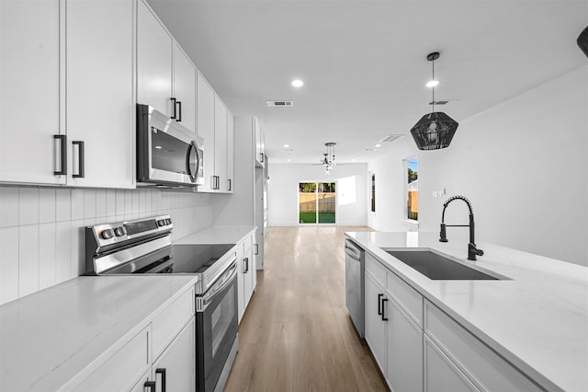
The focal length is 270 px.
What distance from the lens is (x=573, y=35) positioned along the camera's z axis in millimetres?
2277

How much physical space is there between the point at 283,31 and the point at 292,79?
0.90 m

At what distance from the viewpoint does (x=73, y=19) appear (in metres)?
1.01

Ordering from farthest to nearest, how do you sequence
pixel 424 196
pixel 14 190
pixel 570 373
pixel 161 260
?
pixel 424 196, pixel 161 260, pixel 14 190, pixel 570 373

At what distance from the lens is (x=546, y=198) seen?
11.0 feet

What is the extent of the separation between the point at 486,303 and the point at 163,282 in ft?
4.52

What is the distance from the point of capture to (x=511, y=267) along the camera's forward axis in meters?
1.55

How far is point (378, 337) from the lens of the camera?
1956 mm

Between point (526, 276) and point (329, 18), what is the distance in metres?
2.02

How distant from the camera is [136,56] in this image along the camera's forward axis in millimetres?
1412

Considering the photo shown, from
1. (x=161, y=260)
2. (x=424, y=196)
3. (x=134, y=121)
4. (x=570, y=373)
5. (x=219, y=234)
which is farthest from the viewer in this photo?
(x=424, y=196)

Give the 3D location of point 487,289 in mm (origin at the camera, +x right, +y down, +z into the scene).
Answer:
(845, 407, 1189)

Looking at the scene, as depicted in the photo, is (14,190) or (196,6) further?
(196,6)

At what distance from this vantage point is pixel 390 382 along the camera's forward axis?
1.69 meters

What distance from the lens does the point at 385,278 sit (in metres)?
1.82

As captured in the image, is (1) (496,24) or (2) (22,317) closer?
(2) (22,317)

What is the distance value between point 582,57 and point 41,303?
447 centimetres

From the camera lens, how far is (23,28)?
83 cm

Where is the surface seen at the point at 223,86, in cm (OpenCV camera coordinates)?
(-84, -130, 323)

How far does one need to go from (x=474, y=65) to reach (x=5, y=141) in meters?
3.51

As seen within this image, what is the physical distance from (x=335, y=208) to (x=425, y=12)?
9281 millimetres

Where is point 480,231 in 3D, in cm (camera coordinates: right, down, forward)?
(309, 59, 450)

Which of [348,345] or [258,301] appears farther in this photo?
[258,301]
